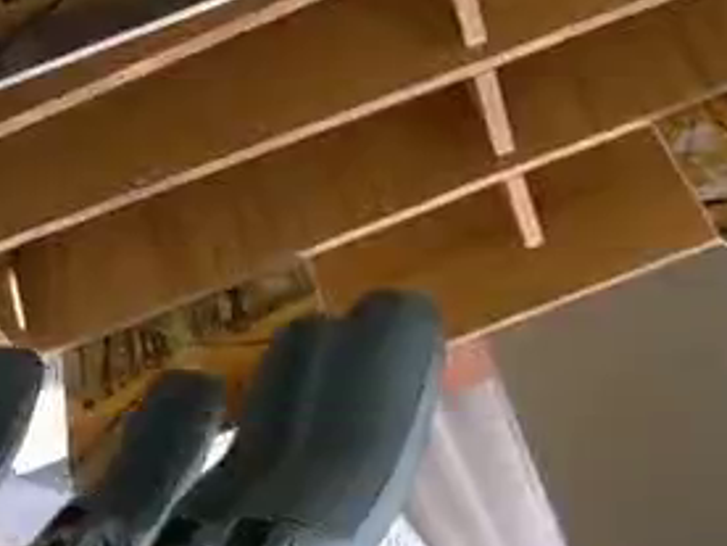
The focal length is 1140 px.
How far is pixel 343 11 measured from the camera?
0.661ft

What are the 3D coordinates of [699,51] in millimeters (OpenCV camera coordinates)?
(58, -39, 214)

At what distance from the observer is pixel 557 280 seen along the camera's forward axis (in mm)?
234

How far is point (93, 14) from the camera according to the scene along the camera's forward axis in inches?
5.40

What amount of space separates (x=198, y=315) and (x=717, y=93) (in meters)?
0.101

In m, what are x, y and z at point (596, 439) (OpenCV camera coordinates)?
(0.073, 0.054, 0.375)

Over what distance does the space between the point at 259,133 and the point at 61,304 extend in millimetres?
57

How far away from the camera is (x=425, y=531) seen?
68.3 centimetres

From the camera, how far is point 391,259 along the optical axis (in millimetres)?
244

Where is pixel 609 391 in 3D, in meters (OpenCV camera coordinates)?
(0.078, 0.039, 0.382)

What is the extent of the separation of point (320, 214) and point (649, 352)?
200 mm

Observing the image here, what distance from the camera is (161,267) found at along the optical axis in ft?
0.721

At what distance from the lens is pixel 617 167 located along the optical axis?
0.240 meters

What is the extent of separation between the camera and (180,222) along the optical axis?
0.222m

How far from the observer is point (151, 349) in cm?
21.8
